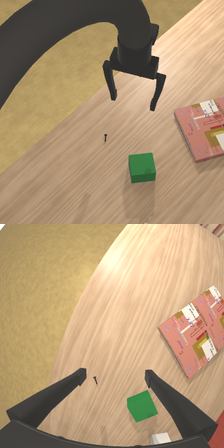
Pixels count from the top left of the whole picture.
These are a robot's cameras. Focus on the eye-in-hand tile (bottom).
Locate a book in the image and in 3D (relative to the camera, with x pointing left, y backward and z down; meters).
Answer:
(198, 331), at (-0.203, -0.230, -0.012)

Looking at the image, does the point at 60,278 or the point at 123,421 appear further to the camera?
the point at 60,278

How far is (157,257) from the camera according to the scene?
25.2cm

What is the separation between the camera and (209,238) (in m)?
0.23

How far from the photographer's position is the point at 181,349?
23.5cm

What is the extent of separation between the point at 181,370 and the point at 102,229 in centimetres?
158.3

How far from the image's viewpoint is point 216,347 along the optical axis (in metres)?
0.22

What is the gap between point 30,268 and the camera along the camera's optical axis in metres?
1.11

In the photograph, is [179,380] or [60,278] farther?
[60,278]

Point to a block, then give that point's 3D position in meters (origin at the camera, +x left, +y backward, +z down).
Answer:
[141, 406], at (-0.062, -0.220, 0.151)

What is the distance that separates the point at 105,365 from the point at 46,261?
148.0cm

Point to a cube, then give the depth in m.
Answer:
[160,438], 0.232 m

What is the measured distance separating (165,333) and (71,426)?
37.8cm

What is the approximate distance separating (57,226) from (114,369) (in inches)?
79.07

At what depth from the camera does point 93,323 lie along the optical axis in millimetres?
269

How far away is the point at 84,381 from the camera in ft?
0.90

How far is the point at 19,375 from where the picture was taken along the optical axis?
3.738 ft

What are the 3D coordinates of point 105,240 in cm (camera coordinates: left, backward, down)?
(8.8, -101.8, -104.2)

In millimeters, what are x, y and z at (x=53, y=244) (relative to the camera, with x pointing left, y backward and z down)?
(772, -1084, -1151)

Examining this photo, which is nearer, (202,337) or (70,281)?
(202,337)
